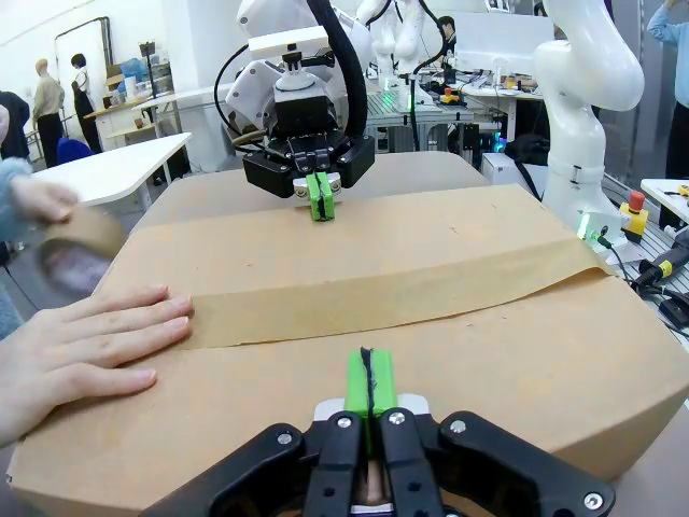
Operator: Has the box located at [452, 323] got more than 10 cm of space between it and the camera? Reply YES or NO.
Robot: YES
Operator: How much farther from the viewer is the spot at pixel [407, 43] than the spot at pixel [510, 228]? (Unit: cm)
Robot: 156.1
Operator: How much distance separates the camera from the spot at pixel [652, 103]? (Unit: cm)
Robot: 236.2
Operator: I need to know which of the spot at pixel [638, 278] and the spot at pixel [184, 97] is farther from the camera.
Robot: spot at pixel [184, 97]
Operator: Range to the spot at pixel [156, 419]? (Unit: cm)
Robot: 15.2
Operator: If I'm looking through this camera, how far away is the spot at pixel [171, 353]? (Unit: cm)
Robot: 19.0
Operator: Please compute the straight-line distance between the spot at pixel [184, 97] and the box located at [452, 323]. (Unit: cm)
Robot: 326.7
